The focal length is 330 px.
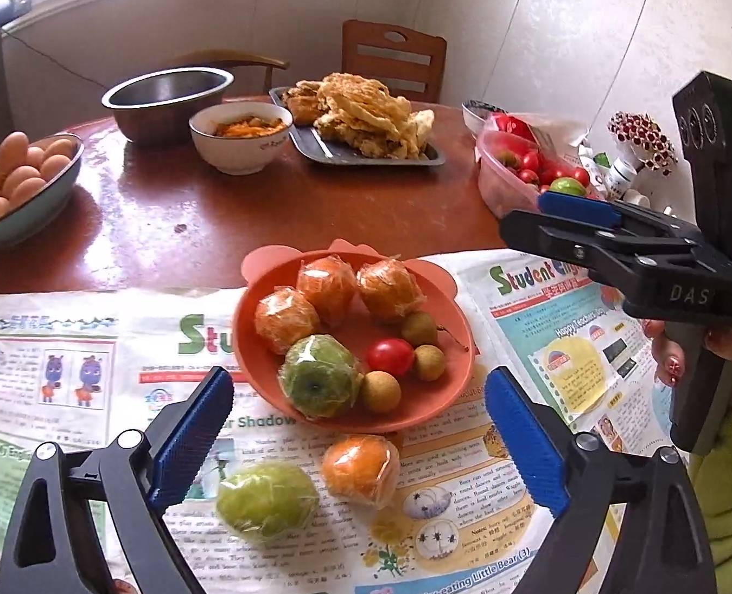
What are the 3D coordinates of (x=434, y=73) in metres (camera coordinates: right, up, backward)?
(0.258, 0.812, -1.005)

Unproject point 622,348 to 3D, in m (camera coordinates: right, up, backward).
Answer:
(0.290, -0.061, -0.293)

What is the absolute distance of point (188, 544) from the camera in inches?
4.82

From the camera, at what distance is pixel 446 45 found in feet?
3.10

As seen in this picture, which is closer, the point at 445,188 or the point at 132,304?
the point at 132,304

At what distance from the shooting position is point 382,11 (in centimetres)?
94.3

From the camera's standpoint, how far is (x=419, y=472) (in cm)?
18.3

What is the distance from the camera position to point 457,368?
0.21 m

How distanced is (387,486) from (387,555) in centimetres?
5.3

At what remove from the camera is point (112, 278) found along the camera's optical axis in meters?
0.21

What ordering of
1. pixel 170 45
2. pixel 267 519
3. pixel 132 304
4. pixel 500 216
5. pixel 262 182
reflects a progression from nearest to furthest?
pixel 267 519
pixel 132 304
pixel 262 182
pixel 500 216
pixel 170 45

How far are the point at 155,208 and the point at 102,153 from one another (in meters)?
0.19

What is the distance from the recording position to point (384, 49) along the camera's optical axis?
3.073 feet

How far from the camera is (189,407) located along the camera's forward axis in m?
0.09

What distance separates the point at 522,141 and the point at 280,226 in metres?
0.38

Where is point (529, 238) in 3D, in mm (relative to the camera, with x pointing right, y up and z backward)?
(70, 25, -130)

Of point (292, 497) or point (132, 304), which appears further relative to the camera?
point (132, 304)

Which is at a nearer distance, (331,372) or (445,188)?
(331,372)

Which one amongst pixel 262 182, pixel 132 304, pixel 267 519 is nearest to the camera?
pixel 267 519

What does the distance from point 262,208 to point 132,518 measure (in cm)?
29.6

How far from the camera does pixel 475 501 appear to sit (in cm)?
17.3

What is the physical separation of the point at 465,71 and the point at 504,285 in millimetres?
1038

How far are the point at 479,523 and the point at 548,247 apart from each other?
0.17 metres
